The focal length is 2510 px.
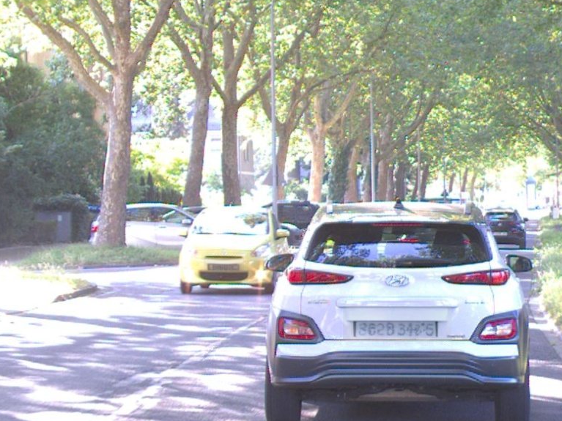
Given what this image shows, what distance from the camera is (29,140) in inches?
3038

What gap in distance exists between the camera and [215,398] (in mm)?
19728

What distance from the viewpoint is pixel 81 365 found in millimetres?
23728

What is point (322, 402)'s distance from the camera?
16.6 meters

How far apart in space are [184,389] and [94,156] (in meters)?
56.9

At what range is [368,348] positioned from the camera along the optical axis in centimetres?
1615

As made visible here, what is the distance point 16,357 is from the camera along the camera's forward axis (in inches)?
984

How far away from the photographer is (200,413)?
18.4 m

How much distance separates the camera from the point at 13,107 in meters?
76.3

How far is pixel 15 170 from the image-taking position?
6683 cm

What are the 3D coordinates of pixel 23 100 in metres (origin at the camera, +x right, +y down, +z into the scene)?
(-7.79, -3.31, 76.82)

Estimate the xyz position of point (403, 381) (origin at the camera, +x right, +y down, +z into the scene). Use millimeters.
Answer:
(784, 1089, 16078)

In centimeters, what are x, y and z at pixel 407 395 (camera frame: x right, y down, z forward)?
(83, 121, 1653)

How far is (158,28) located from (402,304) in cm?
5474
